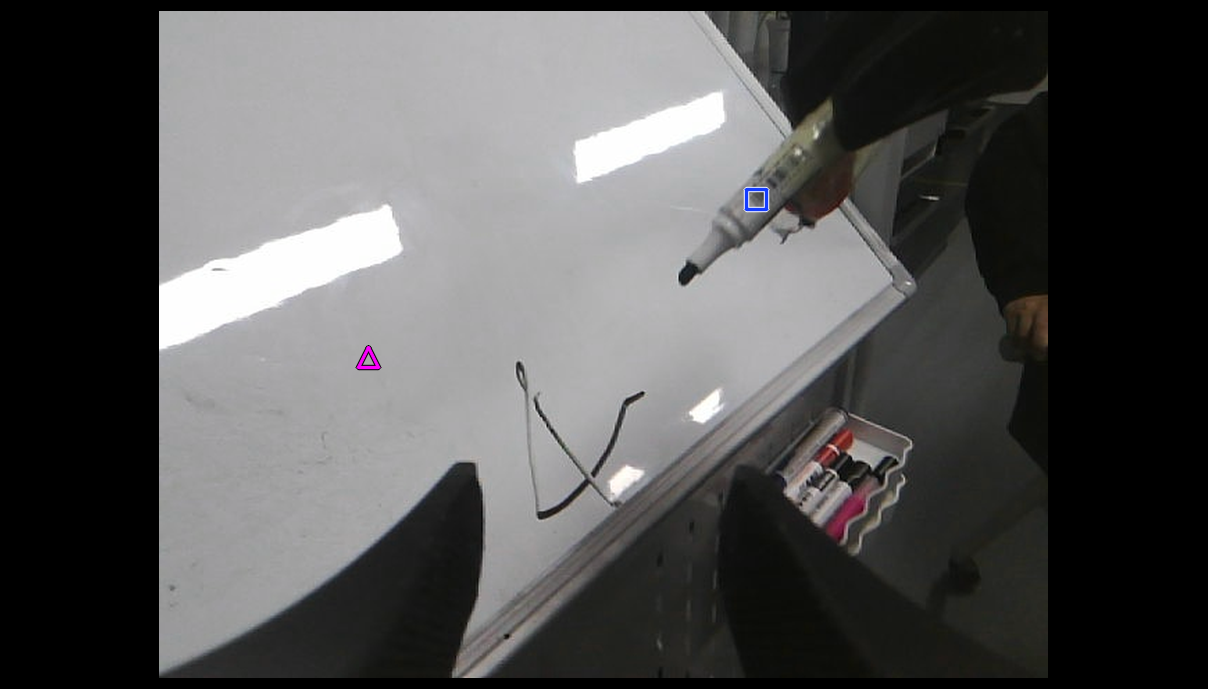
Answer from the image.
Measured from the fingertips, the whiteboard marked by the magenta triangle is 24 cm away.
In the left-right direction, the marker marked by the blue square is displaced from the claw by 5 cm right.
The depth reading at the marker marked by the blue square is 22 cm.
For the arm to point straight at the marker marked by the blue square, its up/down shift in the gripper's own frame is 3 cm up.
